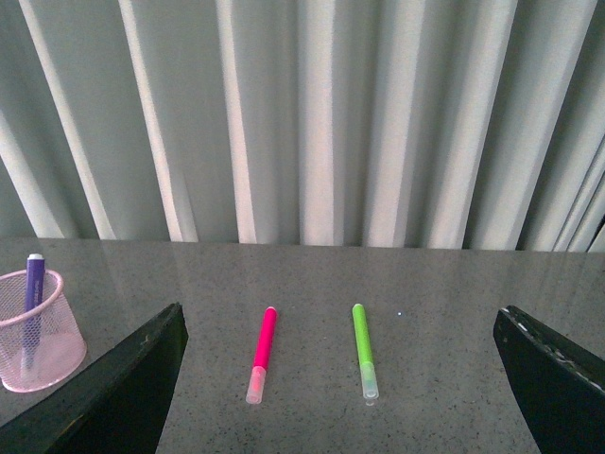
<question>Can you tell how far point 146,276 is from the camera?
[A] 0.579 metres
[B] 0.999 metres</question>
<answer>A</answer>
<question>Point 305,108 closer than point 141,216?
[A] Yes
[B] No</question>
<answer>A</answer>
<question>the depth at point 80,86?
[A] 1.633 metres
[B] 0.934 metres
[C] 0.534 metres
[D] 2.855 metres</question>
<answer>C</answer>
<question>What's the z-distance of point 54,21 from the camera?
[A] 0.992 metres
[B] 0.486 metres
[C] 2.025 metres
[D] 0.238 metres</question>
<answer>B</answer>
